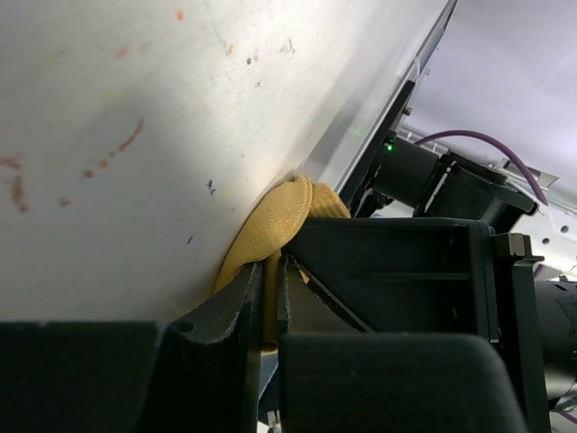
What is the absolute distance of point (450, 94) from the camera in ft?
2.03

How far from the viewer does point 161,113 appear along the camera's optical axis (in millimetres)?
63

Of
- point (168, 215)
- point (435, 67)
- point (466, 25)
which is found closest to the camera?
point (168, 215)

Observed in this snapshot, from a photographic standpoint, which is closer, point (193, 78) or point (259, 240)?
point (193, 78)

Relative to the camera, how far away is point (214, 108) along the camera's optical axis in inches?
3.06

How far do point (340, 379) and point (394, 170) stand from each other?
35.5 cm

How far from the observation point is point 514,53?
0.51m

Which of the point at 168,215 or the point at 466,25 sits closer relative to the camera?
the point at 168,215

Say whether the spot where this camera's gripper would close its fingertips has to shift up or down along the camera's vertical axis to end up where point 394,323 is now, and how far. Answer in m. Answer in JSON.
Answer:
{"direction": "down", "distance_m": 0.025}

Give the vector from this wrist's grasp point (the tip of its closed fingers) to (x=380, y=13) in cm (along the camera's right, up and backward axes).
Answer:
(5.0, 11.5, -1.6)

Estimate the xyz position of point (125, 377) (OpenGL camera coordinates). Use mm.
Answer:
(-16, -15, -34)

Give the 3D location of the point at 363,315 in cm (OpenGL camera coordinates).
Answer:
(3.1, -3.9, -14.3)

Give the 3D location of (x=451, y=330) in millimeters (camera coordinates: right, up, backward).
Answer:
(67, -46, -143)

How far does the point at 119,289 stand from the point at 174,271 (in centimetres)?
2.2

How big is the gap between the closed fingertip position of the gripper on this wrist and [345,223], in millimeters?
35

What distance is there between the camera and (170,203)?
80 millimetres

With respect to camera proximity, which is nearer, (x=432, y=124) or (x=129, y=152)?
(x=129, y=152)

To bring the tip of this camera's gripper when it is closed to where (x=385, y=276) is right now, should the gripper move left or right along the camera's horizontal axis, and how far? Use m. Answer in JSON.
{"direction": "right", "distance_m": 0.047}

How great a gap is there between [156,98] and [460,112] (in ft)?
2.26

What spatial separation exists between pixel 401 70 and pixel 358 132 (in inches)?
4.38

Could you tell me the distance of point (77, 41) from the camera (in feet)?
0.14

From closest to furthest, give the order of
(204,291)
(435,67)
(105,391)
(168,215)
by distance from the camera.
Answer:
1. (105,391)
2. (168,215)
3. (204,291)
4. (435,67)

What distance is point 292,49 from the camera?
3.91 inches

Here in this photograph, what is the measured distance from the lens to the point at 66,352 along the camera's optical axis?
0.03 metres

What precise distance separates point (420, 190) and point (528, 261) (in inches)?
8.95

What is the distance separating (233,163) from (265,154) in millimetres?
22

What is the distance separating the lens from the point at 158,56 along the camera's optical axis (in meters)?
0.06
